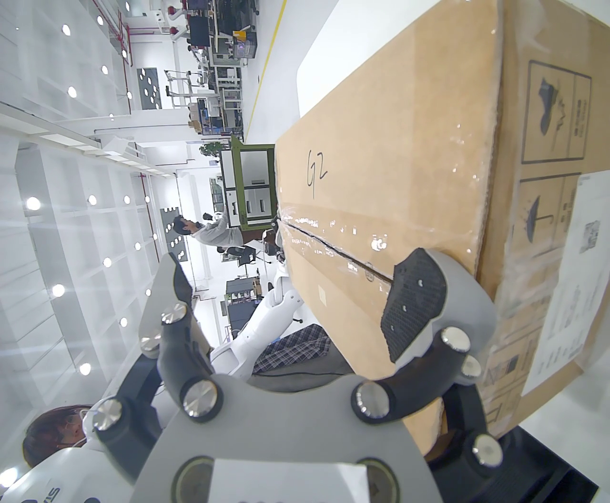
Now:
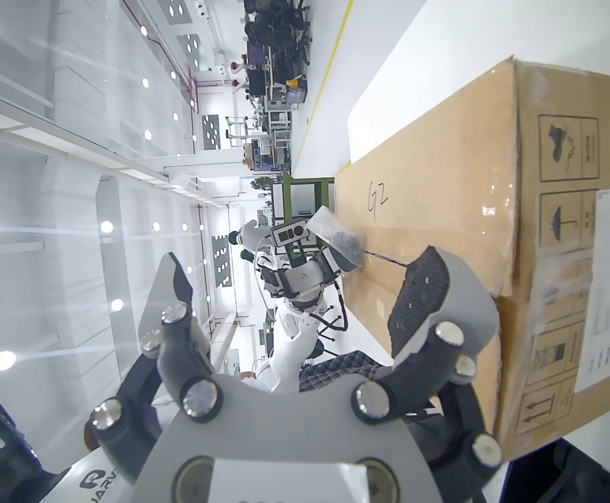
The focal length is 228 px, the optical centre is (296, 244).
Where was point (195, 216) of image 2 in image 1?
[138, 187]
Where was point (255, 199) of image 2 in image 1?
[206, 167]
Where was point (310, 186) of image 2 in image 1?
[262, 152]
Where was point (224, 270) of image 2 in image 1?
[177, 244]
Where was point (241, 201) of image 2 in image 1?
[190, 169]
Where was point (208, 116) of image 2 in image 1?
[144, 69]
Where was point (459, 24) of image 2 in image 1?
out of view
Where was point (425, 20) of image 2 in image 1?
out of view
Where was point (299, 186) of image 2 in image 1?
[250, 153]
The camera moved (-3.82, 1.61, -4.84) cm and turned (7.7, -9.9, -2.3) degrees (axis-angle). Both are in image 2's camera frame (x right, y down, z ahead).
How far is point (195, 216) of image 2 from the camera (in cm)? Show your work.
Same point in image 1: (138, 187)
Lens distortion: small
Without the rotation = (138, 187) rotated by (-7.7, 9.9, 2.3) degrees = (195, 218)
Shift in y = 218 - 216 = 2 px, too small to triangulate
Depth ~ 795.0 cm
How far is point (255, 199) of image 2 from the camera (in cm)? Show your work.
Same point in image 1: (206, 167)
Lens distortion: small
Without the rotation = (206, 167) rotated by (-7.7, 9.9, 2.3) degrees = (254, 200)
Shift in x = 254 - 255 = -1 px, too small to triangulate
Depth ~ 709.3 cm
